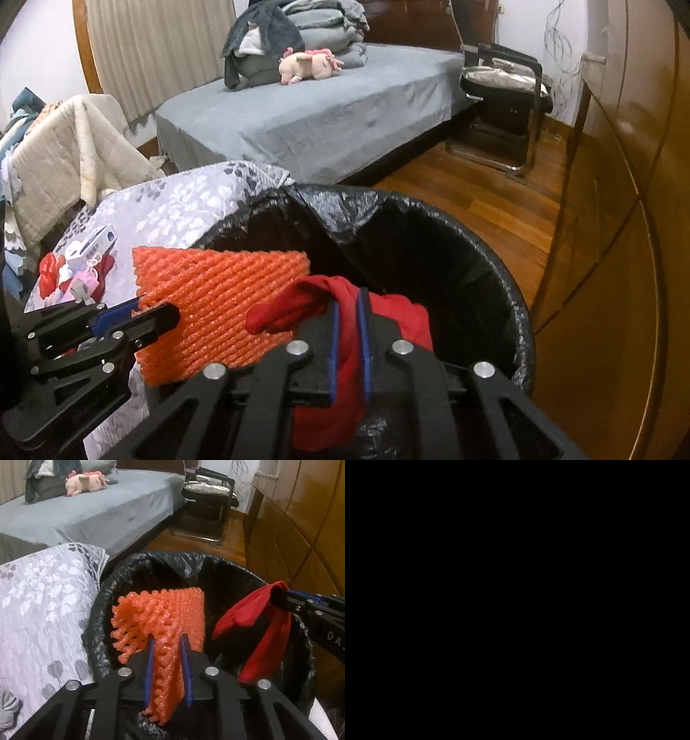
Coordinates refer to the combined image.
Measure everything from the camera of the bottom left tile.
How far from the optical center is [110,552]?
83.7cm

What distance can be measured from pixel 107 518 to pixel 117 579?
669 mm

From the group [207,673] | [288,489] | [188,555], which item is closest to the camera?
[207,673]

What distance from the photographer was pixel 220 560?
1.075 ft

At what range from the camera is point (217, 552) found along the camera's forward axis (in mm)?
1380

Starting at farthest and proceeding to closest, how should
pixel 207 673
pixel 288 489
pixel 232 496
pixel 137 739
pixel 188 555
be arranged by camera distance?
pixel 232 496 > pixel 288 489 > pixel 188 555 > pixel 137 739 > pixel 207 673

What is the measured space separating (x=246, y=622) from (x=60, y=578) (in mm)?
296

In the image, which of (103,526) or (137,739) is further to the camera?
(103,526)

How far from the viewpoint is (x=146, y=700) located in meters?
0.07

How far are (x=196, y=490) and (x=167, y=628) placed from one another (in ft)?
4.51

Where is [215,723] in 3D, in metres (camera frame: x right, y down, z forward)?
(0.016, 0.045, 0.050)

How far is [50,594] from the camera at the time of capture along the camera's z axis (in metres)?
0.23

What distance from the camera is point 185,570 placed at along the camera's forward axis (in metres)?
0.29

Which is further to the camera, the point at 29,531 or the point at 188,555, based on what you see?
the point at 29,531

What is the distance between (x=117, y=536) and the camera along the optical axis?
862 millimetres

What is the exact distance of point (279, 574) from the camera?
0.62m

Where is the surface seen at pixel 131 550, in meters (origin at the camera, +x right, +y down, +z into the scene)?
(-0.267, -0.326, 1.075)

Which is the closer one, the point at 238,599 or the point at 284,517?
the point at 238,599

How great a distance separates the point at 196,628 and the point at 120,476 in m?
1.87

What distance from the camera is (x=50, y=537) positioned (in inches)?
18.88

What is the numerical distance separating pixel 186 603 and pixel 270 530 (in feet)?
3.19

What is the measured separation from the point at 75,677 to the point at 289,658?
0.32 meters

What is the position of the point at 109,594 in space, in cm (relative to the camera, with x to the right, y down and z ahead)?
(-8.0, -0.7, 21.2)
